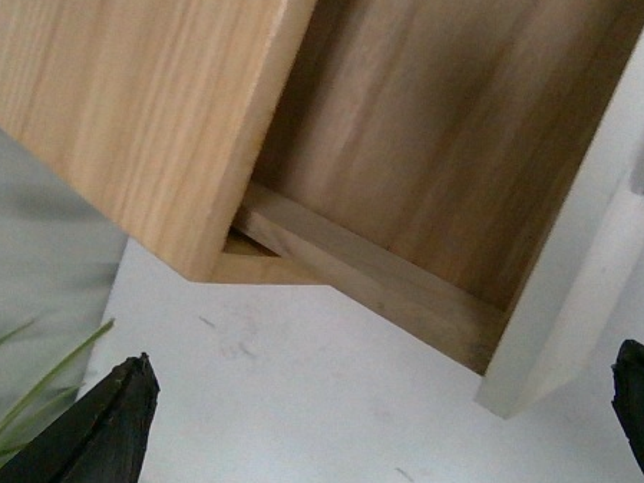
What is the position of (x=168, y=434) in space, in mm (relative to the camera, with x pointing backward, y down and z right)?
(-496, 167, -133)

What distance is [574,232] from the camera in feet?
0.412

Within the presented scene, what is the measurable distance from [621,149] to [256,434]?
375 mm

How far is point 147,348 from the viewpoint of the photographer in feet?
1.707

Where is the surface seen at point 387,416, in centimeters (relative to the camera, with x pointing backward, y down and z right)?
(-37.0, 11.2, 4.2)

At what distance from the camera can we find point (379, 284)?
0.174 metres

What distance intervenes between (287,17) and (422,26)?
3.30 inches

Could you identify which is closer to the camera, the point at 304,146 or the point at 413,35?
the point at 413,35

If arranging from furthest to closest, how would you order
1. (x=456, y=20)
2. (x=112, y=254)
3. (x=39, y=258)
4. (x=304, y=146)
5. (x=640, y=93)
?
(x=112, y=254)
(x=39, y=258)
(x=304, y=146)
(x=456, y=20)
(x=640, y=93)

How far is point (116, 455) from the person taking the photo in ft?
0.279

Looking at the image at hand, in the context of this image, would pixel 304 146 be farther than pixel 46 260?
No

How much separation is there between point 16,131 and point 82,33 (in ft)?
0.207

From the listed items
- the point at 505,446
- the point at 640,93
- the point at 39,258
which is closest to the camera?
the point at 640,93

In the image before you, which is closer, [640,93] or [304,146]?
[640,93]

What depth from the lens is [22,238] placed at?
469 mm

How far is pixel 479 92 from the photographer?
21.2 centimetres

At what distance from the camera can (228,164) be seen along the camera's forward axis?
6.75 inches

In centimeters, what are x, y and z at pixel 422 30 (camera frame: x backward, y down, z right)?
(-22.6, -8.4, 4.0)

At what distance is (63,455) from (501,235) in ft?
0.543

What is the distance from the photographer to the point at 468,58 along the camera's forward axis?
21.5 cm

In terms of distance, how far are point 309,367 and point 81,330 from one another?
0.269 m

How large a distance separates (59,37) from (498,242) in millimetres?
198

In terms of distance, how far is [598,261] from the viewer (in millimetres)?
140
